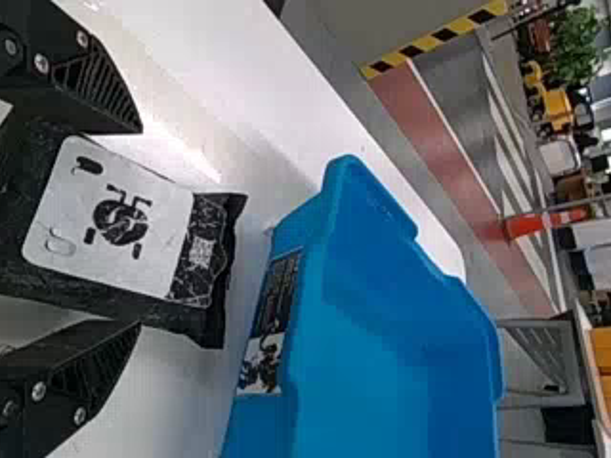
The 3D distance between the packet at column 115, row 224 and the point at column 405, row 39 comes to 7.8 feet.
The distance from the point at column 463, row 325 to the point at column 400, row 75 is 9.6 feet.
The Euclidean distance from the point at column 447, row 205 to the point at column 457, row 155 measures 2.5 feet.
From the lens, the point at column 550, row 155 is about 24.2 feet away.
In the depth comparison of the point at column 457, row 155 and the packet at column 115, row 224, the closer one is the packet at column 115, row 224.
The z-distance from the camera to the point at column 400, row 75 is 10.0 feet.
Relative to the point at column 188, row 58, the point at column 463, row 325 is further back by 0.5 feet.
